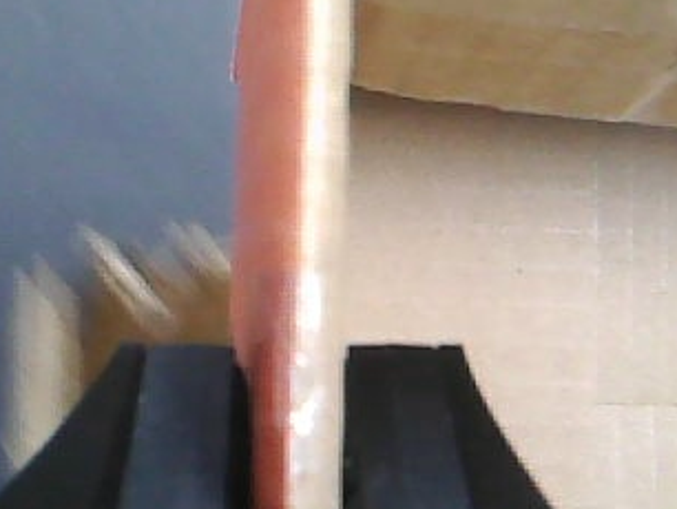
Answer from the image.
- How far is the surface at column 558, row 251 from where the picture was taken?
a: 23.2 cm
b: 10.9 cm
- a
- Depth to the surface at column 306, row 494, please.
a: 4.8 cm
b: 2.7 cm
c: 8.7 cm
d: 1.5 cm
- c
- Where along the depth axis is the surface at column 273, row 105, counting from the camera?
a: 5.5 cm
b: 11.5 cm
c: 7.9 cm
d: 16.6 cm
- b
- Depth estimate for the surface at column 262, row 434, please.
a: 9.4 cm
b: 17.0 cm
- a
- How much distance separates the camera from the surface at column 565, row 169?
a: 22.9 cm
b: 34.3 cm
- a
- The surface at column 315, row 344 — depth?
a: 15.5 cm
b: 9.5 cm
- b
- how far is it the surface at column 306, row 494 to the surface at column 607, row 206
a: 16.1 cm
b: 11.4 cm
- a
